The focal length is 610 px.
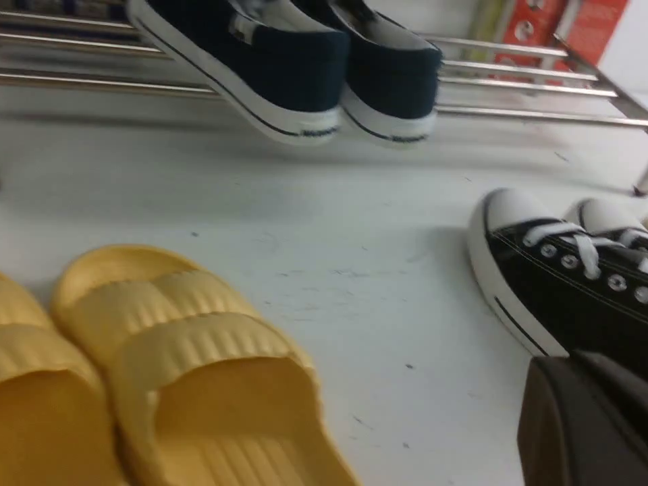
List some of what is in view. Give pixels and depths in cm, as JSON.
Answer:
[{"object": "rack", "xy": [536, 115], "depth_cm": 59.6}]

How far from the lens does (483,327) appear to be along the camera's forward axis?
439 mm

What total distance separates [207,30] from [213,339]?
0.849 ft

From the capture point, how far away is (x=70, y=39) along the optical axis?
55.3 centimetres

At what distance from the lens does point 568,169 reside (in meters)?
0.672

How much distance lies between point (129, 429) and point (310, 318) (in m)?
0.156

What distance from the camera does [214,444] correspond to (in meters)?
0.303

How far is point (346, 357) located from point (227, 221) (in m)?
0.143

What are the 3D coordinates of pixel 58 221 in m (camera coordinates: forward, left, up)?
(0.413, 0.178, 0.015)

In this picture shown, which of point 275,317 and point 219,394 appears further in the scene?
point 275,317

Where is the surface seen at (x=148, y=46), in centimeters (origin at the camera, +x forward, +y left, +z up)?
(56.3, 16.0, 18.0)

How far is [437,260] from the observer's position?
1.589 feet

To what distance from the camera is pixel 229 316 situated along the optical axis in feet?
0.999

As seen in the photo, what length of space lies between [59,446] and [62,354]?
4.5 cm

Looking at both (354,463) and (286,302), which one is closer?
(354,463)

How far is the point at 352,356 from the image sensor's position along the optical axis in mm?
385

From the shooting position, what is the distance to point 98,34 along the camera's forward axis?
574 millimetres
